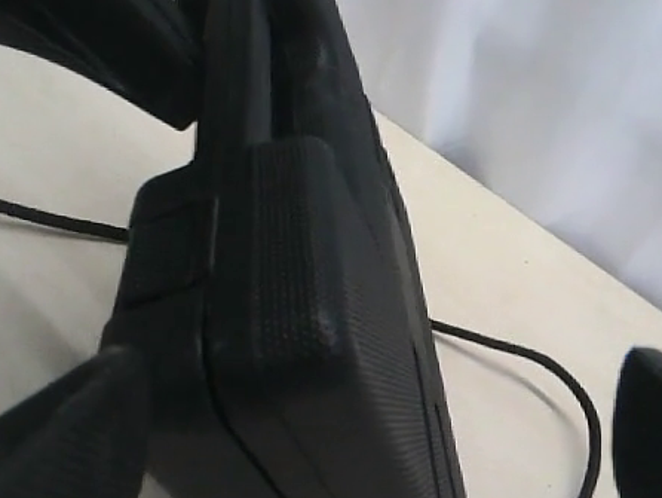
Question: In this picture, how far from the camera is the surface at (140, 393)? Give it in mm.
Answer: 117 millimeters

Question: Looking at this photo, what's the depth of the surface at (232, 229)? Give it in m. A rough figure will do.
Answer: 0.19 meters

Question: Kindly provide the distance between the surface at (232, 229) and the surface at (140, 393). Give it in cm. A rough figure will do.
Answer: 7 centimeters

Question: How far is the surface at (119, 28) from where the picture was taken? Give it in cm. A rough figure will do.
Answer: 24 centimeters

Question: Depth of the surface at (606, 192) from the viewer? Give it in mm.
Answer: 572 millimeters

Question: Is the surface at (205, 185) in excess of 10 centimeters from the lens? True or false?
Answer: true

